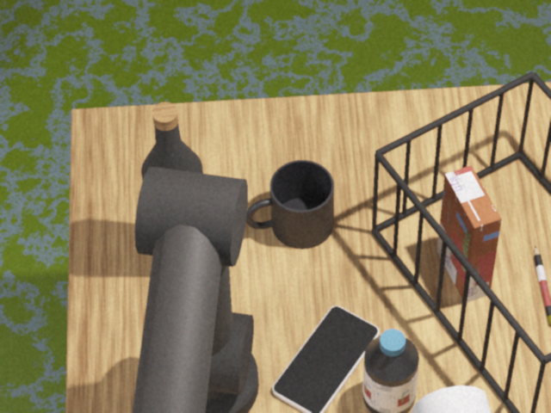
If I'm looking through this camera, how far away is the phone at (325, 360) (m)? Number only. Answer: 2.14
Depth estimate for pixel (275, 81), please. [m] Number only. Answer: 3.51
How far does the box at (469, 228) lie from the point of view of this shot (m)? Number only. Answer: 2.07
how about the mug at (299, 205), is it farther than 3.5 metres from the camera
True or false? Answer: False.
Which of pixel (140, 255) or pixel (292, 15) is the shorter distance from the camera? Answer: pixel (140, 255)
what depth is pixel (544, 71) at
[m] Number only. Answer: 3.51
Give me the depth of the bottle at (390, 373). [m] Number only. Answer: 2.02
